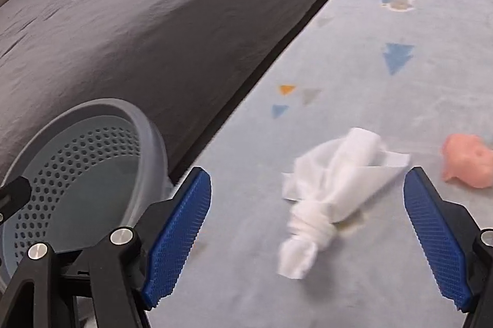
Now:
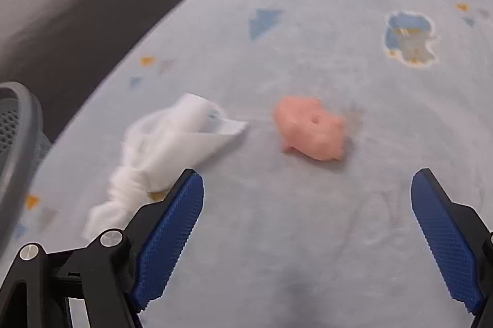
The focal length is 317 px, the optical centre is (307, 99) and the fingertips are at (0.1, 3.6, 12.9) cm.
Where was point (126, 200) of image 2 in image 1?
[314, 233]
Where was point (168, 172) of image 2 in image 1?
[350, 204]
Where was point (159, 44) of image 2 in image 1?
[295, 73]
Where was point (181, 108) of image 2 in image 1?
[353, 142]
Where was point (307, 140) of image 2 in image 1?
[475, 172]
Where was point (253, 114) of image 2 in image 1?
[412, 146]
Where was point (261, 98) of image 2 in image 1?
[417, 132]
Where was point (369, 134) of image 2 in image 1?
out of view
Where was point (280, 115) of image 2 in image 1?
[450, 150]
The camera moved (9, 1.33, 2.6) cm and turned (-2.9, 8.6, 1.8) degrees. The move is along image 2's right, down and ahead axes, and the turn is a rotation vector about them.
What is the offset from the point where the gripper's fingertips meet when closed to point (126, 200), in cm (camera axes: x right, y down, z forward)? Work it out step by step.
Same point in image 1: (314, 233)
Lens distortion: too large to triangulate
Estimated depth ≈ 15.9 cm
Right of the camera ≈ -10.8 cm
Down from the camera ≈ 6.0 cm
From the fingertips = (right, down, depth) - fingertips = (-10.8, 6.0, 15.9) - (0.1, 3.6, 12.9) = (-10.9, 2.4, 3.0) cm
Between the fingers? no
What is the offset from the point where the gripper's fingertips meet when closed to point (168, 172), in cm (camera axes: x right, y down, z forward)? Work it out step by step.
Same point in image 1: (350, 204)
Lens distortion: too large to triangulate
Estimated depth ≈ 18.6 cm
Right of the camera ≈ -8.9 cm
Down from the camera ≈ 4.7 cm
From the fingertips = (right, down, depth) - fingertips = (-8.9, 4.7, 18.6) - (0.1, 3.6, 12.9) = (-9.0, 1.1, 5.7) cm
Between the fingers? no
